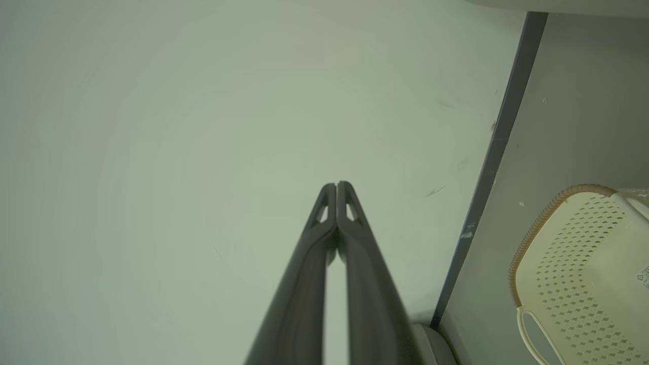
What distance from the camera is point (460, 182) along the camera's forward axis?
65.5cm

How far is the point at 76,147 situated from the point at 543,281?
3.012ft

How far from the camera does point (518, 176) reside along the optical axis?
566 mm

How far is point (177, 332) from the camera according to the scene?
968 millimetres

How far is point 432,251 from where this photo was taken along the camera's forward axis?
0.823 meters

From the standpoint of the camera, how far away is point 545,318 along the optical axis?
398 millimetres

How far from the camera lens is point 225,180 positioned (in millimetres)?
577

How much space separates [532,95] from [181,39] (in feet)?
2.179

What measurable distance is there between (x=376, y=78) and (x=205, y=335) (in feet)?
3.740

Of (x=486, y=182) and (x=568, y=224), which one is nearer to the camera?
(x=568, y=224)

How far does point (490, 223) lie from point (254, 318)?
870 millimetres

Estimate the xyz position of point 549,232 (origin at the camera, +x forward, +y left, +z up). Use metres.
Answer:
(0.375, -0.346, -0.079)

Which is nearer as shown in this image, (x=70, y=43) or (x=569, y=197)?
(x=569, y=197)

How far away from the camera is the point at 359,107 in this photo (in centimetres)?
50.7

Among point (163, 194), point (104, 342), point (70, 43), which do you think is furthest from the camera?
point (104, 342)

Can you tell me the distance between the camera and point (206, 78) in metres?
0.442

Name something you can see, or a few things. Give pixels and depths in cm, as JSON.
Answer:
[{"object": "basket", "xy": [583, 274], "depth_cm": 41.4}]

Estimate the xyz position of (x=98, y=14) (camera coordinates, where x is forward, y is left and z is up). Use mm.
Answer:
(363, 349, 259)
